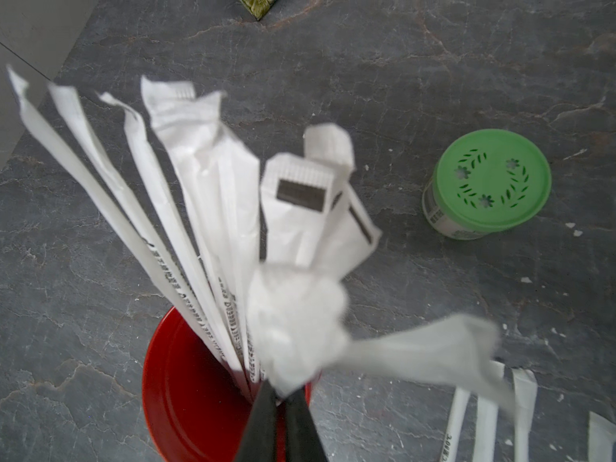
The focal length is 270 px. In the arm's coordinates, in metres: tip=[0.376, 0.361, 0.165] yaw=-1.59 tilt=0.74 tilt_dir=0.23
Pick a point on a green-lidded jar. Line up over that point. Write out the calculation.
Green-lidded jar: at (487, 188)
Where the gripper would land: (285, 392)
Offset right in the picture ≈ 0.121 m
Offset up in the picture ≈ 0.104 m
Picture right, in the arm's axes = (cos(yaw), sin(yaw)) = (cos(-1.59), sin(-1.59)) = (-0.019, -1.000)
Picture up, in the arm's axes = (-sin(yaw), cos(yaw)) = (1.000, -0.019)
Move = offset right · picture right + offset up · picture up = 0.121 · (-0.019, -1.000) + 0.104 · (1.000, -0.019) = (0.102, -0.123) m
New position = tip + move = (0.376, 0.361) + (0.102, -0.123) = (0.478, 0.238) m
Distance to move = √(0.102² + (-0.123)²) = 0.160 m
Lined up already (within 0.02 m)? 0.160 ≥ 0.02, so no
